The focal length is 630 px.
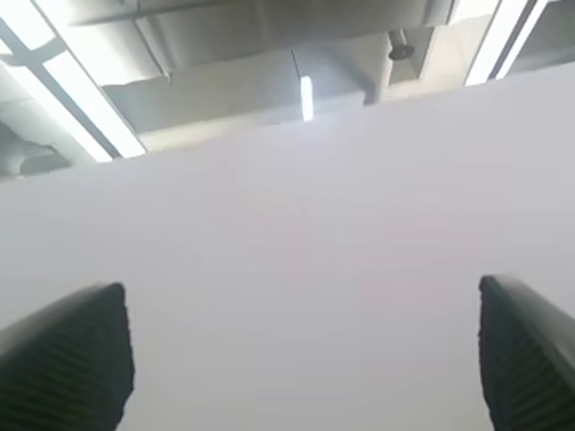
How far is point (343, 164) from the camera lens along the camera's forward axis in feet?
1.799

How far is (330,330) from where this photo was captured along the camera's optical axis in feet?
1.693

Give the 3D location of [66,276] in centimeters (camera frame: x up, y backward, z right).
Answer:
(-4.7, -53.4, -17.5)

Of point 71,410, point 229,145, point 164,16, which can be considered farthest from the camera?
point 164,16

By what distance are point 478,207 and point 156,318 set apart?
0.284 m

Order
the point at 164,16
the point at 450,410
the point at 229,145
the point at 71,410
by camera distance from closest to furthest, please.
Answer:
the point at 71,410, the point at 450,410, the point at 229,145, the point at 164,16

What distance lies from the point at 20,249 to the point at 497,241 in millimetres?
397

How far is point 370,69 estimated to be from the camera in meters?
3.651

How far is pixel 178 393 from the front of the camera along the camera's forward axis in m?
0.510

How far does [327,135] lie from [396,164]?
0.067 m

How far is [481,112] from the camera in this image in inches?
21.85

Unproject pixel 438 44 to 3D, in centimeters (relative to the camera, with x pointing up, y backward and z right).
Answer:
(104.2, -363.6, 91.3)

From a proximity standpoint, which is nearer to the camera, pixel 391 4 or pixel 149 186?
pixel 149 186

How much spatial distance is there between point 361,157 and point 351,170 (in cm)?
1.5

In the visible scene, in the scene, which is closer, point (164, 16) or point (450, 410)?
point (450, 410)

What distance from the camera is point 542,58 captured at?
14.029ft

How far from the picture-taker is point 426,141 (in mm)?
549

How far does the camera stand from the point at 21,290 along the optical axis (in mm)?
531

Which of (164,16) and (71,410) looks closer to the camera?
(71,410)

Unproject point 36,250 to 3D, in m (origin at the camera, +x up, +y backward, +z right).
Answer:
(-0.027, -0.539, -0.201)

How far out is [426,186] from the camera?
54.0 centimetres

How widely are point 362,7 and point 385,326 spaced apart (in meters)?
2.454

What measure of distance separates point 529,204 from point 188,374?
0.321 m
